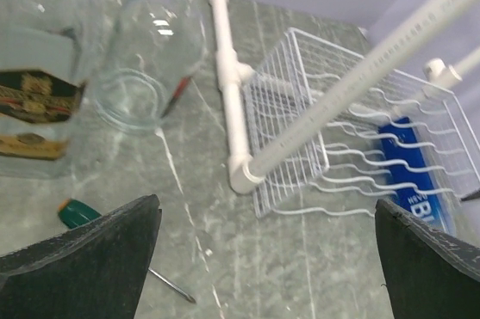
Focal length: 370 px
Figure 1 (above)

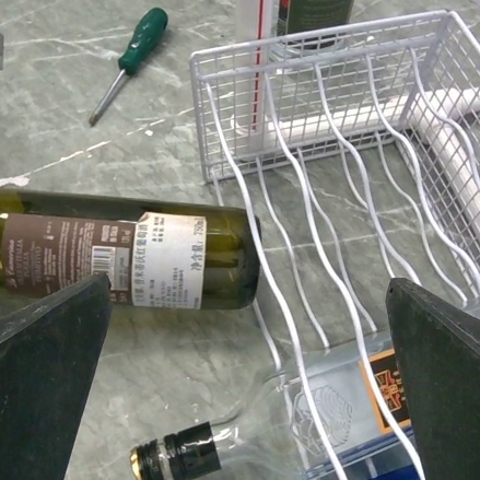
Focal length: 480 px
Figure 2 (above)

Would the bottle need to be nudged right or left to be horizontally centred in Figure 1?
Right.
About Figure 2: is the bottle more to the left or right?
Left.
